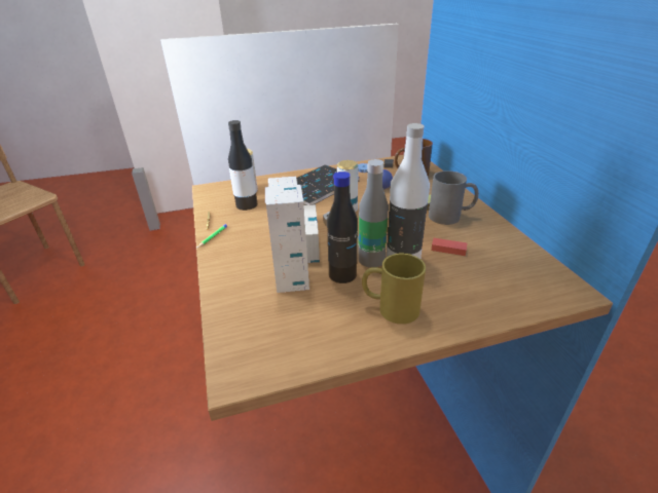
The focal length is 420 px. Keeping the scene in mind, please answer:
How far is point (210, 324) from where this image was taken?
781 mm

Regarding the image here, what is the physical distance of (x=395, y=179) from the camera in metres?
0.81

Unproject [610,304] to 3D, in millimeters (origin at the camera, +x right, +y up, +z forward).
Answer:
(537, -111, 801)

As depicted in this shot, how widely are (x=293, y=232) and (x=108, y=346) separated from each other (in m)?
1.62

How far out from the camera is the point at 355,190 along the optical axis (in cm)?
106.5

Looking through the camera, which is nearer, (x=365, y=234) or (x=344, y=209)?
(x=344, y=209)

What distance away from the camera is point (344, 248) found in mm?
818

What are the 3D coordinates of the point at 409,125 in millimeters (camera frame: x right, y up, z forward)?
(147, 220, 764)

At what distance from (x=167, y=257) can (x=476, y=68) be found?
2.08 m

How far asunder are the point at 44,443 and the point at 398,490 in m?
1.31

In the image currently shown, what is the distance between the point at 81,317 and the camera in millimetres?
2132

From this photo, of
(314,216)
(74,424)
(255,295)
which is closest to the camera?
(255,295)

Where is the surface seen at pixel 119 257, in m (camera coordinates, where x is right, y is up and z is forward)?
(-1.279, -0.066, 2.565)

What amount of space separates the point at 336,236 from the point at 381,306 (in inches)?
6.19

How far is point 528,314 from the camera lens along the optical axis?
0.78 m

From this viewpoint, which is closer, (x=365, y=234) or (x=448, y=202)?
(x=365, y=234)

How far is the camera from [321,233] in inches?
40.48

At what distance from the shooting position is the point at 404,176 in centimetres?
79.5

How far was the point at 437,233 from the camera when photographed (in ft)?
3.33

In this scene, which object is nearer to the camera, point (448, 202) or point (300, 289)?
point (300, 289)

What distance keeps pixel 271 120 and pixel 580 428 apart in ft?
5.30

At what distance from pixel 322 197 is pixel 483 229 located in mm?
432

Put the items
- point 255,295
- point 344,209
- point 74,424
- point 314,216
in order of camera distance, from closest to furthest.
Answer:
1. point 344,209
2. point 255,295
3. point 314,216
4. point 74,424
